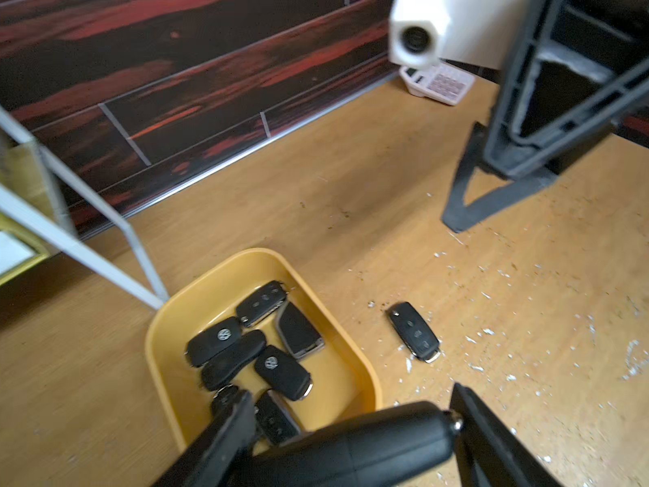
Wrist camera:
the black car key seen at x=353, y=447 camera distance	70mm.
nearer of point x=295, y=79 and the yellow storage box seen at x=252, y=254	The yellow storage box seen at x=252, y=254.
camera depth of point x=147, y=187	533mm.
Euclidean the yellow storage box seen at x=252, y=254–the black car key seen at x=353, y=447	295mm.
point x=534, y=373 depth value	280mm.
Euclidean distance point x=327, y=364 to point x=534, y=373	228mm.
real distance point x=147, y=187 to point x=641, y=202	825mm.
